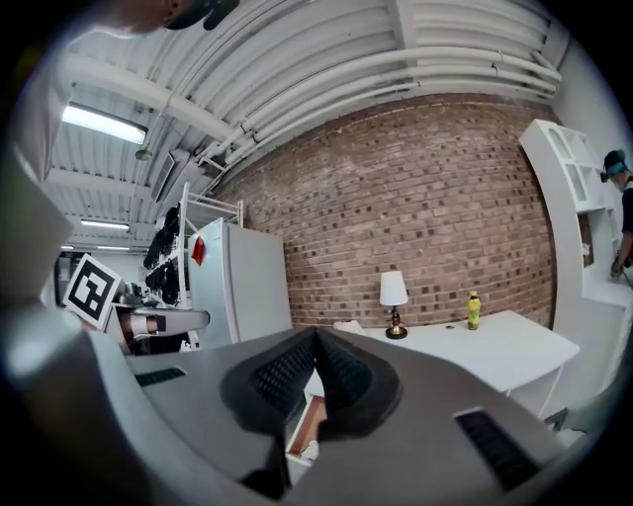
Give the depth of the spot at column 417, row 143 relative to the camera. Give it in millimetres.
~841 mm.

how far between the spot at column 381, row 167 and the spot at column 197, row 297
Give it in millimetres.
~1560 mm.

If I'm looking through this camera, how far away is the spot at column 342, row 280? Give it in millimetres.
~1038 mm.

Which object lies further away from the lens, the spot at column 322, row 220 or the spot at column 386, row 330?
The spot at column 322, row 220.

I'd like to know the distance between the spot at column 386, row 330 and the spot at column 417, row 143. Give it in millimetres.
~1320 mm.

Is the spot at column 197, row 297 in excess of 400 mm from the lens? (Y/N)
Y.

